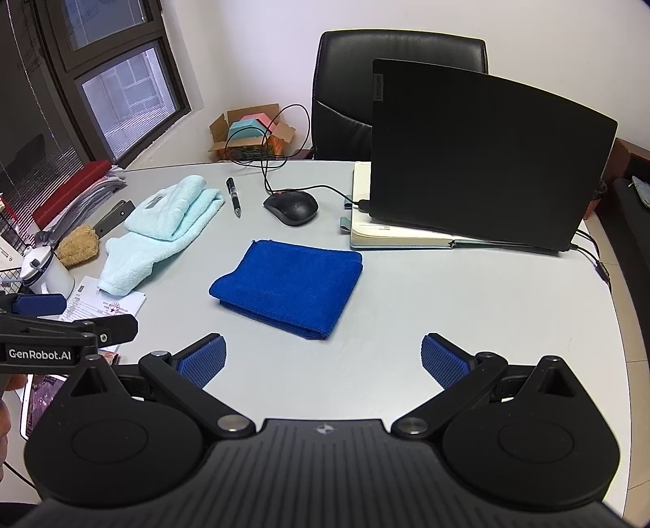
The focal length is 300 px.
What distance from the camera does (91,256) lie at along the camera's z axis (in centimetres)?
49.3

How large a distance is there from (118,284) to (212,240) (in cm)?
17.5

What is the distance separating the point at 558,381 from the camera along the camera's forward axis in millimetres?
66

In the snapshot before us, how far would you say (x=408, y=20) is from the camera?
105.1 cm

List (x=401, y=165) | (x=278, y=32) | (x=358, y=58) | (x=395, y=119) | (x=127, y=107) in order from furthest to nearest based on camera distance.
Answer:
1. (x=278, y=32)
2. (x=127, y=107)
3. (x=358, y=58)
4. (x=401, y=165)
5. (x=395, y=119)

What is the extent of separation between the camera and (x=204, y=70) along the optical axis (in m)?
1.385

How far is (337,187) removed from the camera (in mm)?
521

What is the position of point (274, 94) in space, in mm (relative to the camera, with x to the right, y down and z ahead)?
(-274, -983, 1576)

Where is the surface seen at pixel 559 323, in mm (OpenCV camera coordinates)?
(296, 76, 284)

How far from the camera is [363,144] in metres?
0.802

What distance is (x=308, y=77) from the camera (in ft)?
4.752

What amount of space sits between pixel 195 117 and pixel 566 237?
1.680 meters

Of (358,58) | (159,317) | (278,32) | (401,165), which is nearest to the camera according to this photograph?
(401,165)

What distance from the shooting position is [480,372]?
7.6 centimetres

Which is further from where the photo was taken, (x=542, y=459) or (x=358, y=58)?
(x=358, y=58)

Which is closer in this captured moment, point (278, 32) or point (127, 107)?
point (127, 107)

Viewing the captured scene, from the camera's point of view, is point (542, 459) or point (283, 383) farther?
point (283, 383)

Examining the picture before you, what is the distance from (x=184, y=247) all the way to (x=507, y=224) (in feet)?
1.609

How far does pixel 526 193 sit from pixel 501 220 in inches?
2.09

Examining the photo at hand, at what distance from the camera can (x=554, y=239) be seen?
33.1 cm

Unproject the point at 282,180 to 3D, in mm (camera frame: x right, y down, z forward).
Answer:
(-74, -158, 566)

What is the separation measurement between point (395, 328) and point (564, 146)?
294mm

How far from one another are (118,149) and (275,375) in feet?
4.414
